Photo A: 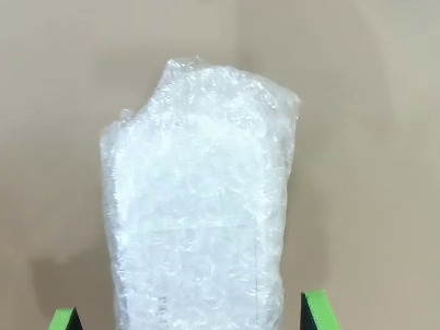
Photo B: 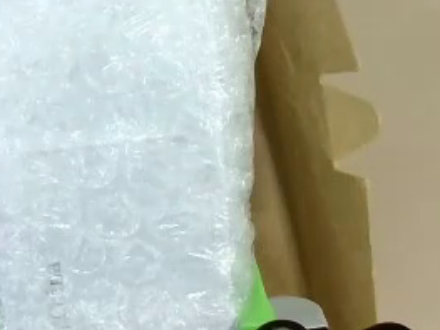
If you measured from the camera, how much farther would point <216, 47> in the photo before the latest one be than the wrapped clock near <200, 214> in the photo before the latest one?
The range offset of point <216, 47> in the photo before the latest one beyond the wrapped clock near <200, 214> in the photo before the latest one is 7.5cm.
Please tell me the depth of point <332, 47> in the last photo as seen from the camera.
From the lens, point <332, 47> in the last photo is about 16.4cm away.
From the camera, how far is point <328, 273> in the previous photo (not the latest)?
Looking through the camera, point <328, 273> in the previous photo (not the latest) is about 20.5cm away.
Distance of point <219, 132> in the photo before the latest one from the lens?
Point <219, 132> in the photo before the latest one is at a depth of 11.7cm.
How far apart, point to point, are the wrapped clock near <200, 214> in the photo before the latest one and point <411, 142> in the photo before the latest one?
The real-world distance between the wrapped clock near <200, 214> in the photo before the latest one and point <411, 142> in the photo before the latest one is approximately 14.5cm.
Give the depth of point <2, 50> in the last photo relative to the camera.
Point <2, 50> in the last photo is at a depth of 10.1cm.
